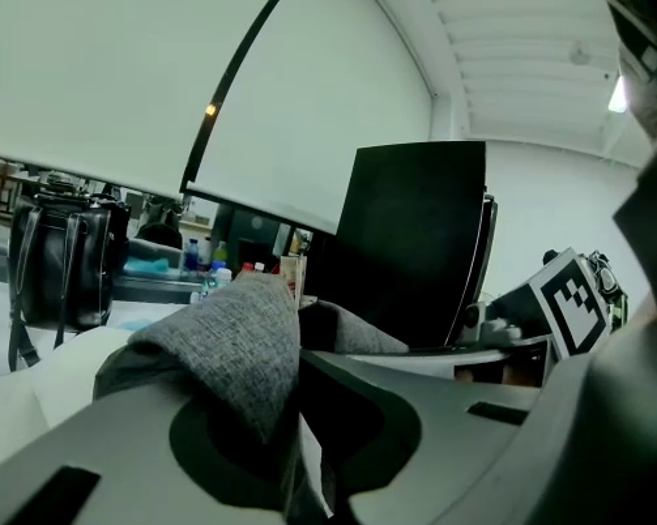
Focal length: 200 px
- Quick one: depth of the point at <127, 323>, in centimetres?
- The estimated depth of the point at <127, 323> from the camera is 33.3 cm.
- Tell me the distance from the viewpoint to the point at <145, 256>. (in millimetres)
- Along the camera's viewing axis, the point at <145, 256> is 717 mm out.
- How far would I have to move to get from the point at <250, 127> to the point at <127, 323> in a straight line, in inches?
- The Euclidean distance from the point at <250, 127> to the point at <127, 323> measures 26.1 in.
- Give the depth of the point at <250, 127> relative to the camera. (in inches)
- The z-distance from the camera to the point at <250, 127> is 19.6 in.
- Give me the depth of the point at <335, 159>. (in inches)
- In camera coordinates, the point at <335, 159> has a depth of 31.5 in.
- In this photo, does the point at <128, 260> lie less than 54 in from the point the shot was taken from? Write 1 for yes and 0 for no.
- 1
